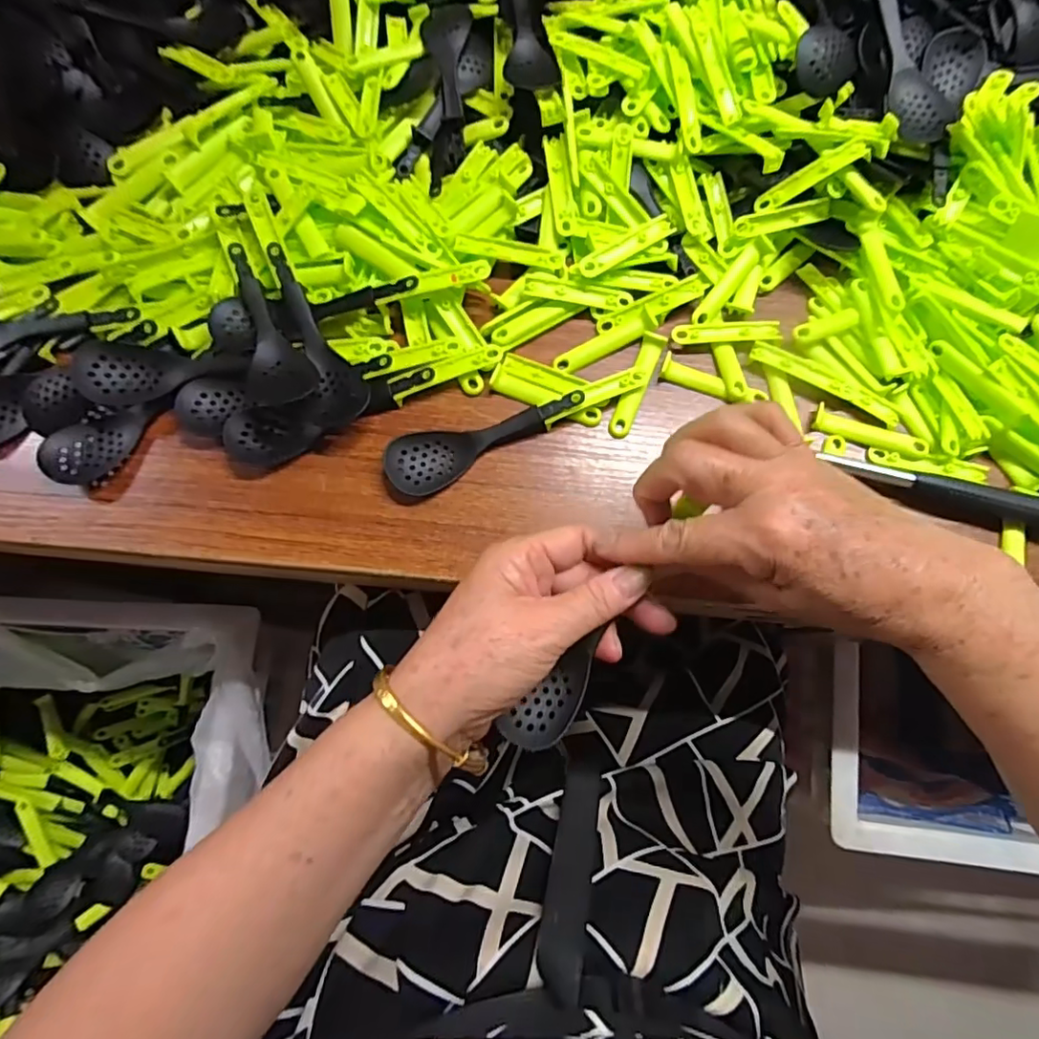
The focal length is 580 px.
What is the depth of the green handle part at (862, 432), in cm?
38.9
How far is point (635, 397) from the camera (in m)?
0.39
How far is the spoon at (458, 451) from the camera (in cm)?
37.1
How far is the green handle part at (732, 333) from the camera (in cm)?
40.3
